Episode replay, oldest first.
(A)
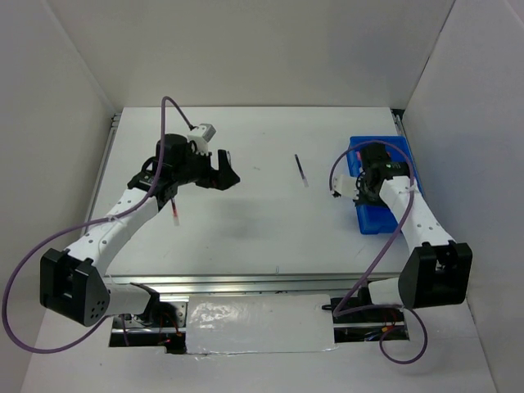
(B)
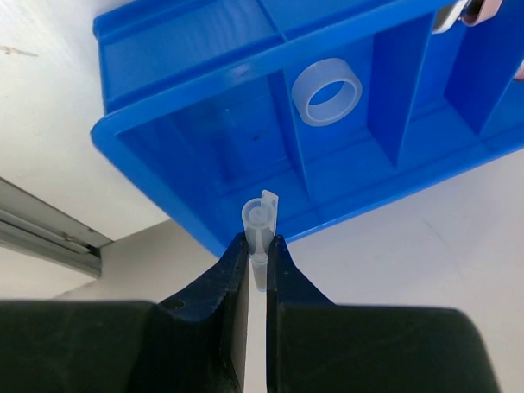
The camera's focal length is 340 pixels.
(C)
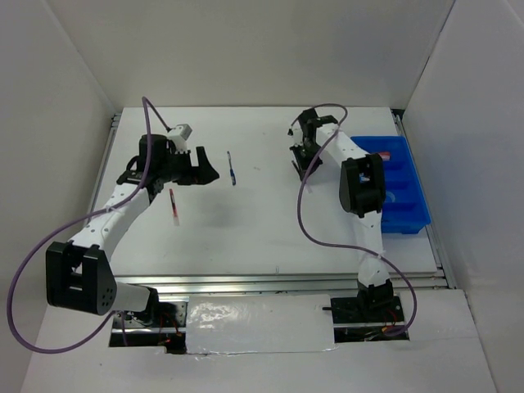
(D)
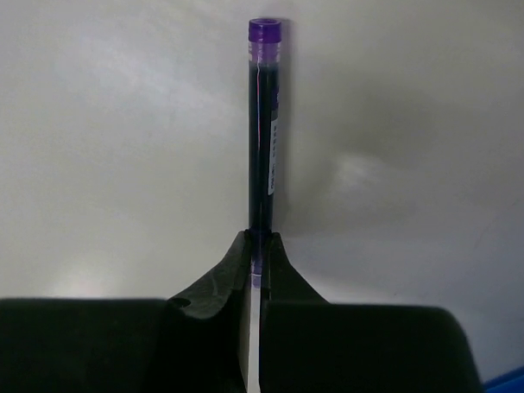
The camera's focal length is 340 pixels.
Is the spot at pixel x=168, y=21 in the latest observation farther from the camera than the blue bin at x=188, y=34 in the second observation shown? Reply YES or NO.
NO
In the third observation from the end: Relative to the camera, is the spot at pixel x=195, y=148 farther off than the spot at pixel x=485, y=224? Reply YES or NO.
NO
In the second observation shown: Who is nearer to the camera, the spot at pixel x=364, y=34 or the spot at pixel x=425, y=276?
spot at pixel x=364, y=34
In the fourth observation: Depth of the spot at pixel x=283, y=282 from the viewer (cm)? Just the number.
8.8
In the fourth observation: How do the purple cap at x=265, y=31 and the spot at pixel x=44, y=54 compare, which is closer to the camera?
purple cap at x=265, y=31
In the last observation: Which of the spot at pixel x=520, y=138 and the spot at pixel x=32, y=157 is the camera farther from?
spot at pixel x=32, y=157
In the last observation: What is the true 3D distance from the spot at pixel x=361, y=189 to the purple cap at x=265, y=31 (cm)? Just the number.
6.8
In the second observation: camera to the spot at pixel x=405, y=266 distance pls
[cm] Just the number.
34.9
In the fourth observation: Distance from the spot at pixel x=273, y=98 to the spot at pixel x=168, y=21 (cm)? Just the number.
3.9
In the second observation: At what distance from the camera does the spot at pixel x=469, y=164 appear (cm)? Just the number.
28.9
